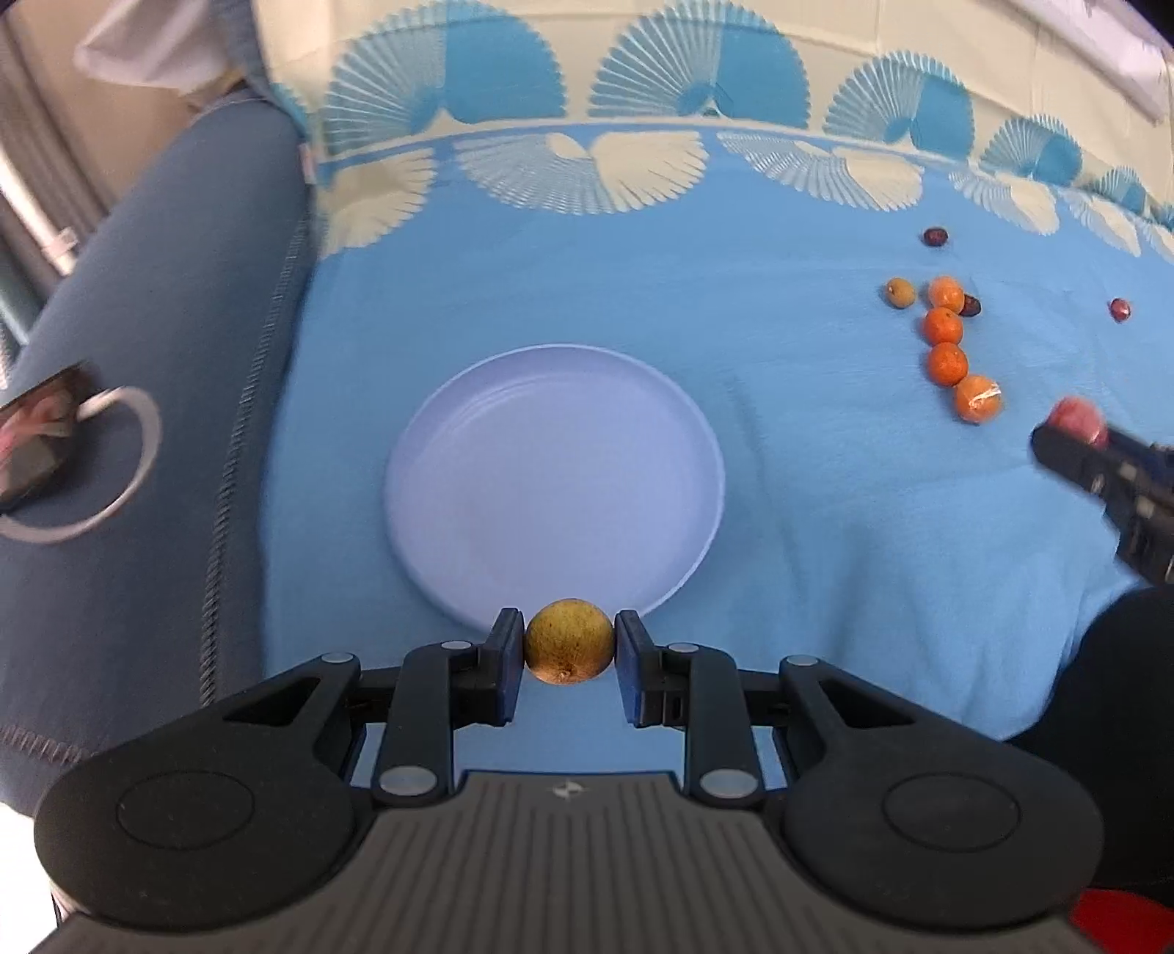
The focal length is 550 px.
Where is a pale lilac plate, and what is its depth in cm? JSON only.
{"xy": [555, 478], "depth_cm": 34.5}
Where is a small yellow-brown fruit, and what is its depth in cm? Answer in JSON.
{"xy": [569, 641], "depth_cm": 13.1}
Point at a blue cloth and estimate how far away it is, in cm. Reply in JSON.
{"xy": [808, 514], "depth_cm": 32.8}
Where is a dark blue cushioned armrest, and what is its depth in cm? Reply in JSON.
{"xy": [169, 368], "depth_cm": 26.6}
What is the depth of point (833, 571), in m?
0.31
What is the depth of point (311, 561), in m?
0.32
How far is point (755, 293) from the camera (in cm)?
42.3
